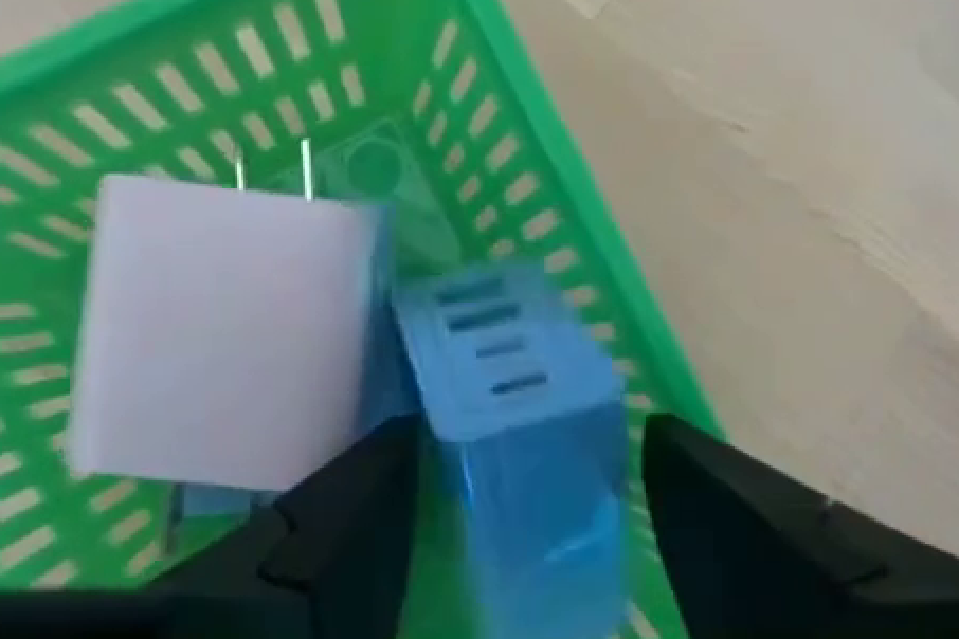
(1) Picture this frame reflected across its horizontal center line. On which side of the blue block at 515,460, right or left, does the white charger land?
A. right
B. left
Solution: B
(2) Suppose a calibration error shifted a marker from the blue block at 515,460 to the white charger. In which direction is the shift, right or left?
A. left
B. right
Solution: A
(3) If you index the photo as a matrix with rows counted from the top, does the blue block at 515,460 sit in an earlier row than the white charger?
A. yes
B. no
Solution: B
